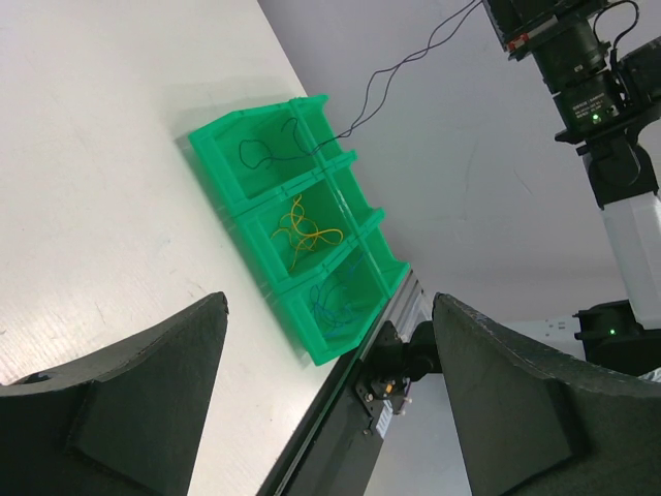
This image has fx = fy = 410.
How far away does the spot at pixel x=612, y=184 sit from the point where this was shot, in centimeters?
44.6 cm.
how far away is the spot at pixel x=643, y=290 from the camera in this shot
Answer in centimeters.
48.3 cm.
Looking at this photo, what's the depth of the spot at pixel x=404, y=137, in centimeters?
It's about 85.9 cm away.
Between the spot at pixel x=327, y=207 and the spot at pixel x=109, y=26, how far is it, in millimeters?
379 mm or so.
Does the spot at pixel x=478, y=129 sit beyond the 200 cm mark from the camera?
No
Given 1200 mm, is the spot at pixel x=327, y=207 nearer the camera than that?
Yes
